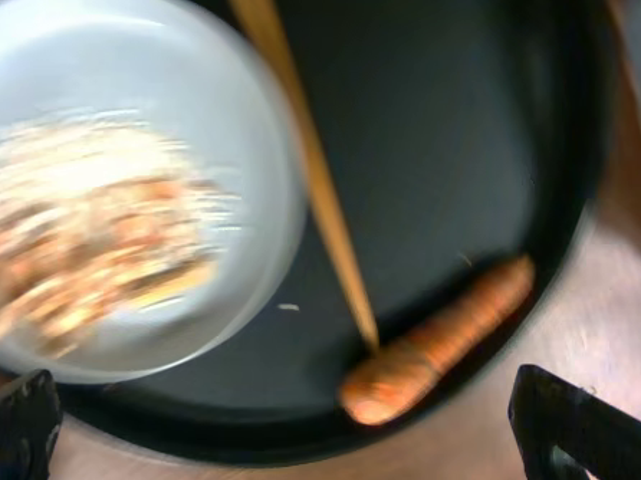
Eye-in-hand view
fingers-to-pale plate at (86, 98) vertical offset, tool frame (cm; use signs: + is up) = 2.9
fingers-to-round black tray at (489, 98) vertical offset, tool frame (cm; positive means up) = 2.4
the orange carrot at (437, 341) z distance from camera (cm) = 25.5
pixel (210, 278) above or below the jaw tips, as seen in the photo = above
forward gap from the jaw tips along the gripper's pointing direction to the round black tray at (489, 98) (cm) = 19.0
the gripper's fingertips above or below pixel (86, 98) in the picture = below
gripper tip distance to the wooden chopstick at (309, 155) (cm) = 17.0
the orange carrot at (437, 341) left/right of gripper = right
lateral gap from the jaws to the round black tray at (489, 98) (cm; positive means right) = 11.0
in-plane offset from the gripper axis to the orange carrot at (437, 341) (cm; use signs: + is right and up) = [8.2, -9.5]
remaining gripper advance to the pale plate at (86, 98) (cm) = 16.5
